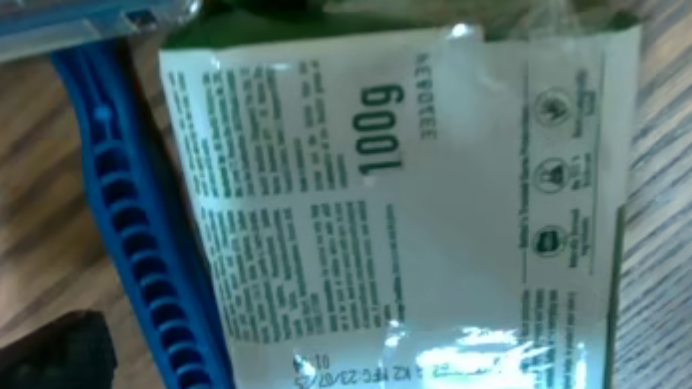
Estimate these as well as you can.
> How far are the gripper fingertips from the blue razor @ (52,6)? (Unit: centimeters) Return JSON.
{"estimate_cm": 6.5}
